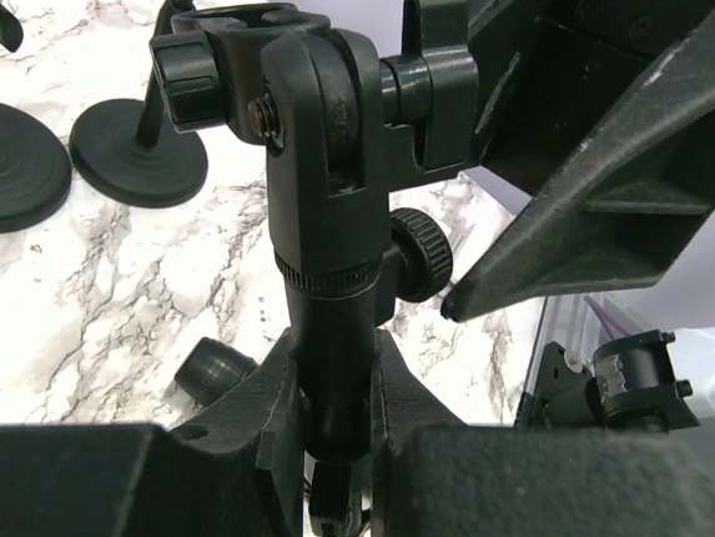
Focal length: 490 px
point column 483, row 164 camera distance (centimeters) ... 17.5
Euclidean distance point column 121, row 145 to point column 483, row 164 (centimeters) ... 33.6
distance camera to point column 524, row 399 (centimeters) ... 51.3
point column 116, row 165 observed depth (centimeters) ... 39.4
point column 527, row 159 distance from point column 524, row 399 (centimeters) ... 40.9
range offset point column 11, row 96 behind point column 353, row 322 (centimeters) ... 30.2
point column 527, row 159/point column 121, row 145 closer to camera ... point column 527, row 159
